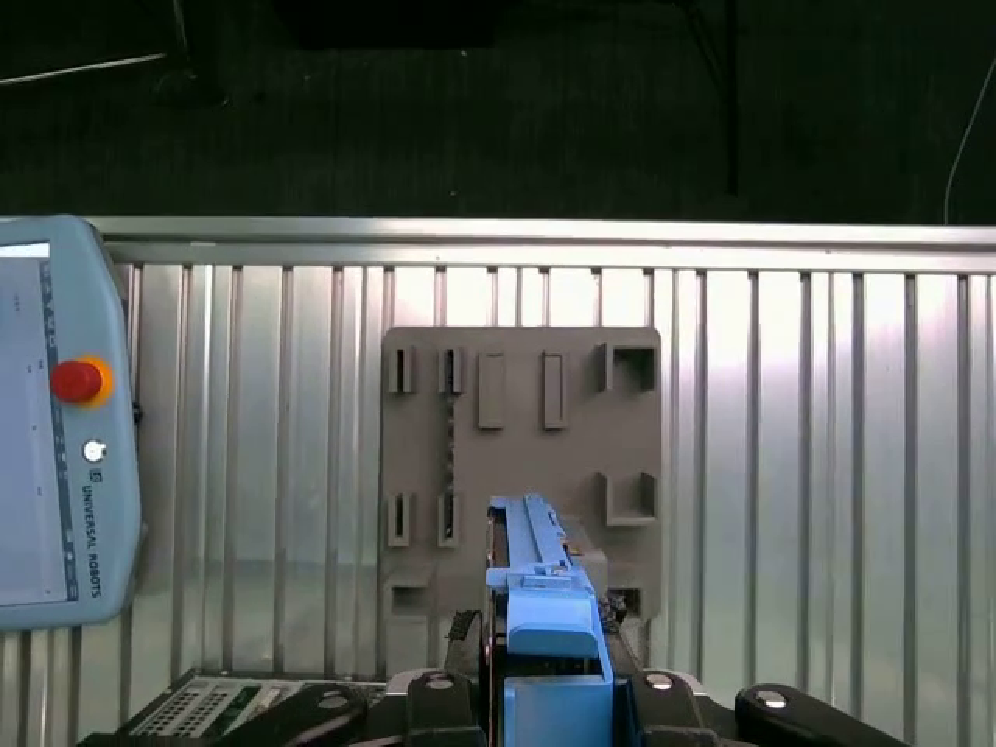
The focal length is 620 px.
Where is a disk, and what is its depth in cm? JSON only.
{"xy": [537, 598], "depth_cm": 12.8}
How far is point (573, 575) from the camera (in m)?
0.15
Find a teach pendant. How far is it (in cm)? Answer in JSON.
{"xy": [47, 452], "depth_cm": 43.8}
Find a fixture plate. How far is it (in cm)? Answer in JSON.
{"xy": [522, 452], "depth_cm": 45.6}
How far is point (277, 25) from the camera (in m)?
1.32
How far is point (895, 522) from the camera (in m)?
0.46
